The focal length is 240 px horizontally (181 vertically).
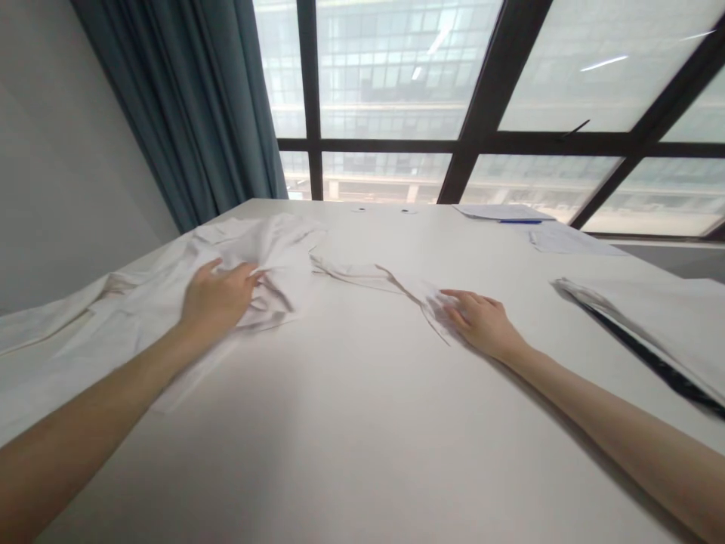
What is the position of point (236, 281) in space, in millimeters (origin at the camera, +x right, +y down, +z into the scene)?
(-144, 15, 256)

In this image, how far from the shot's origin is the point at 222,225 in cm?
55.7

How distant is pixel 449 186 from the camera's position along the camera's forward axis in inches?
55.53

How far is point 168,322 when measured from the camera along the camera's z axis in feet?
0.88

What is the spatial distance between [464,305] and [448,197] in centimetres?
130.4

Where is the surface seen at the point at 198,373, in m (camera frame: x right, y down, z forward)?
(-0.207, 0.170, 0.279)

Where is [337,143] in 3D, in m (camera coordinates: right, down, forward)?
(-0.141, -0.927, 1.272)

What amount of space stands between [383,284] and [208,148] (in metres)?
1.29

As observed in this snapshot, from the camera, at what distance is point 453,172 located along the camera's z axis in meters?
1.36

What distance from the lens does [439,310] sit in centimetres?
41.3

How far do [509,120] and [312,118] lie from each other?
0.95 meters

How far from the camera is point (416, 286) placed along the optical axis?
1.552 ft

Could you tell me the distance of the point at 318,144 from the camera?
1.22 metres

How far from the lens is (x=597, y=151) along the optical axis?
131.6 cm

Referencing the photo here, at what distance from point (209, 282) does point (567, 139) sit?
182.4cm

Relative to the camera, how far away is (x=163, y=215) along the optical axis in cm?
120.2
